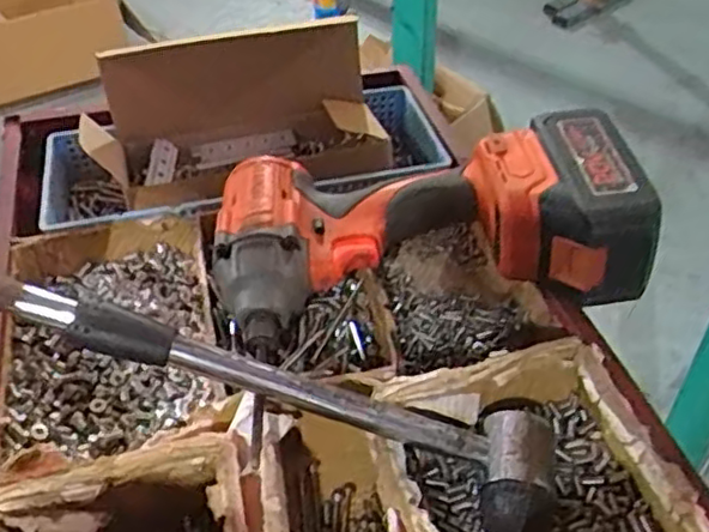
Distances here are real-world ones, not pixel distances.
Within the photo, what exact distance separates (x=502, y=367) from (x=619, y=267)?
0.086 m

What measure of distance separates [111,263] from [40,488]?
20.7cm

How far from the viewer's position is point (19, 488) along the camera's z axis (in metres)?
0.361

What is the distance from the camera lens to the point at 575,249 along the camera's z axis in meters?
0.415

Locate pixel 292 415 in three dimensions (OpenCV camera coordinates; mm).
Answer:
(-33, 80, 407)

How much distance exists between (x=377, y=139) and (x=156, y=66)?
0.191 meters

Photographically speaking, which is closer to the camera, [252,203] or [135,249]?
[252,203]

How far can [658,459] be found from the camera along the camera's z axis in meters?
0.370

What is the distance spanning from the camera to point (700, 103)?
1.838 m

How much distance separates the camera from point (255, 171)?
0.474 meters

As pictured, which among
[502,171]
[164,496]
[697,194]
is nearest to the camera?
[164,496]

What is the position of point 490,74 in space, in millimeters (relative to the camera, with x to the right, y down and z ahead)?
(392, -551, 2174)

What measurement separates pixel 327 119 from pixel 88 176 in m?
0.203

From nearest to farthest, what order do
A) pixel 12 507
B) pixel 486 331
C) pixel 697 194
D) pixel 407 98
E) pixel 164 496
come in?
pixel 12 507, pixel 164 496, pixel 486 331, pixel 407 98, pixel 697 194

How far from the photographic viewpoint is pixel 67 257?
52.4cm

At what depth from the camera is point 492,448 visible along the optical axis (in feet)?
1.259

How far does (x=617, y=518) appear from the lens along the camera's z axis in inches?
14.96

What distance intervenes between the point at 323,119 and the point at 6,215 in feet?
0.839

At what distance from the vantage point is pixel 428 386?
403 millimetres

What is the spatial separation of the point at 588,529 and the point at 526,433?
0.188 ft

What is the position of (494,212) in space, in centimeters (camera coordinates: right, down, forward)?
(8.1, -3.1, 44.0)

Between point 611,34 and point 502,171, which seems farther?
point 611,34

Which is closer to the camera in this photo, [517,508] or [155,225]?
[517,508]
